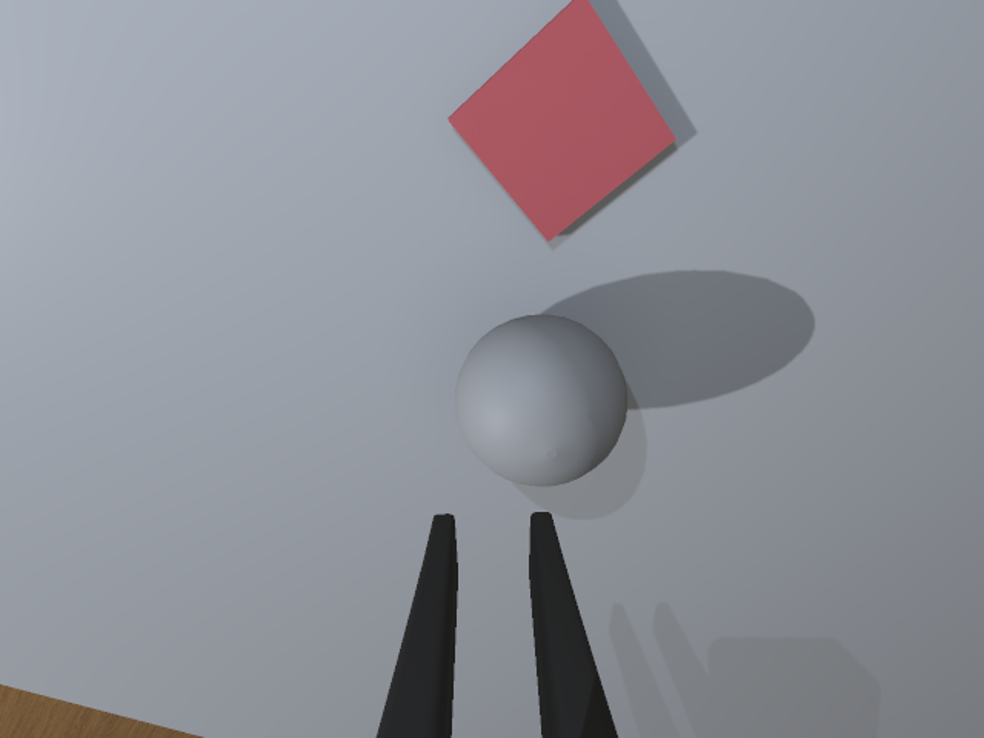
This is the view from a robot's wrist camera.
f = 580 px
Prompt: is the gripper right of the tile
Response: No

Prompt: Looking at this wrist-camera photo, should the end effector go up or down to be pointed right at the tile?
Response: up

Prompt: Must the end effector translate rightward to align with the ball?
Response: Yes

Prompt: Robot, is point [474, 291] under 10 centimetres from your finger tips?
Response: No

Prompt: Based on this wrist cam shot, is point [299, 694] left of where the TCP is now?
Response: Yes

Prompt: What's the remaining forward stroke to the ball, in cm? Leave out the unit.
Response: 8.7

